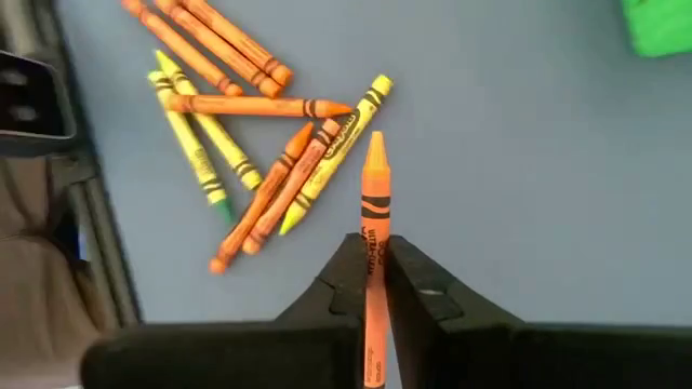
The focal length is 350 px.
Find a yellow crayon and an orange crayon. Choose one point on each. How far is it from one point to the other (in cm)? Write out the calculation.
Yellow crayon: pixel (354, 124), depth ≈ 16.9 cm
Orange crayon: pixel (282, 166), depth ≈ 17.6 cm
Offset across the image ≈ 4.0 cm
Depth offset = 17.6 − 16.9 = 0.7 cm
Total distance = √(offset across the image² + depth offset²) = √(4.0² + 0.7²) = 4.1 cm
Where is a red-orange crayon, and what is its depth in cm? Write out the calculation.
Location: (265, 225)
Opposite edges: (247, 252), (335, 121)
Span in the image = √((335 − 247)² + (252 − 121)²) = 158 px
Physical span ≈ 8.0 cm
Depth = focal length × physical span ÷ span in the image = 350 × 8.0 ÷ 158 = 17.7 cm
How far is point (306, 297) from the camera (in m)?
0.067
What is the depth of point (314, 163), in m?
0.174
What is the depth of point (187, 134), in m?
0.185
